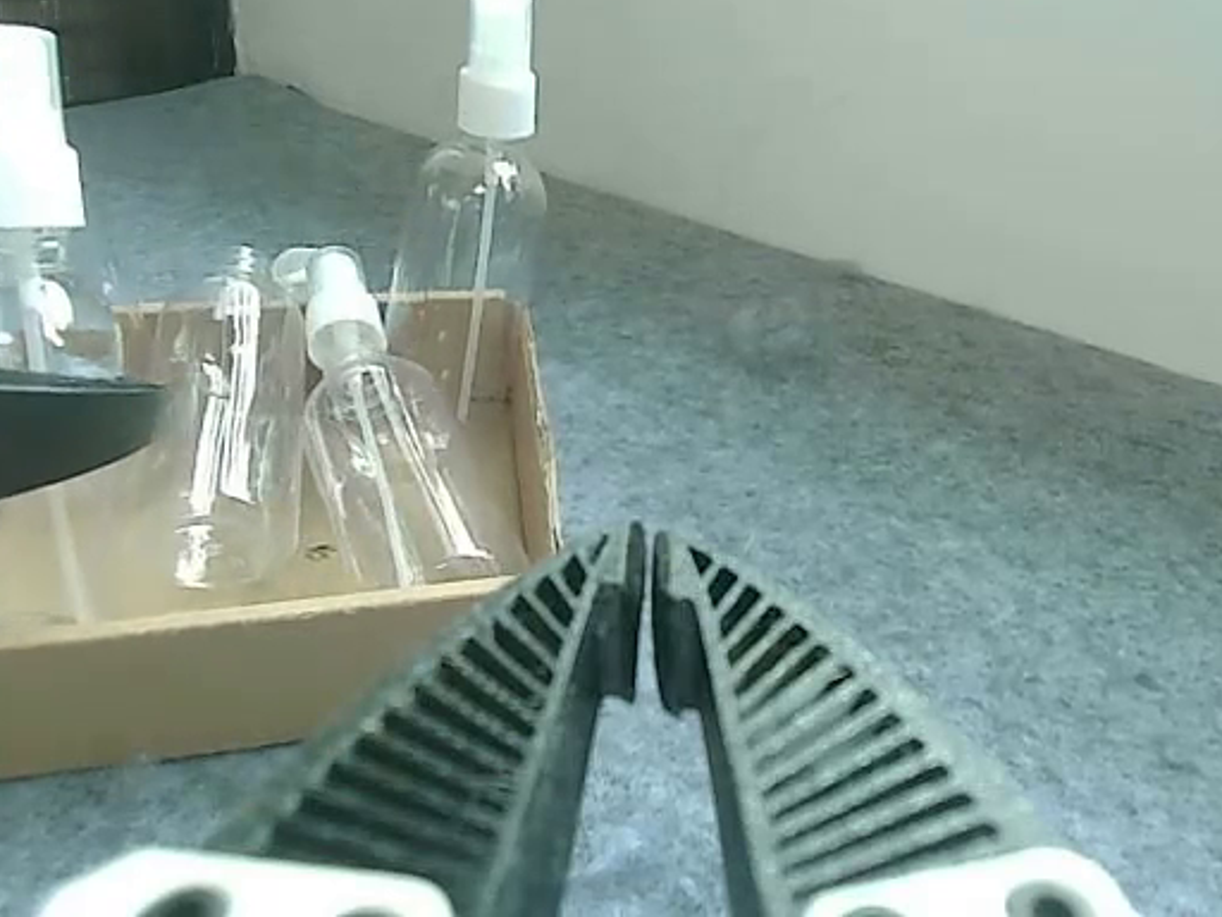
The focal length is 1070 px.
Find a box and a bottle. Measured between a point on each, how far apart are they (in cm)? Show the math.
Box: pixel (177, 684), depth ≈ 23.0 cm
Bottle: pixel (473, 218), depth ≈ 32.8 cm
Difference in the image plane ≈ 11.8 cm
Depth difference = 32.8 − 23.0 = 9.8 cm
Total distance = √(difference in the image plane² + depth difference²) = √(11.8² + 9.8²) = 15.3 cm
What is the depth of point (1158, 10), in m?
0.393
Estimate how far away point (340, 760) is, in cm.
8.5
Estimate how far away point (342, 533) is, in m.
0.296
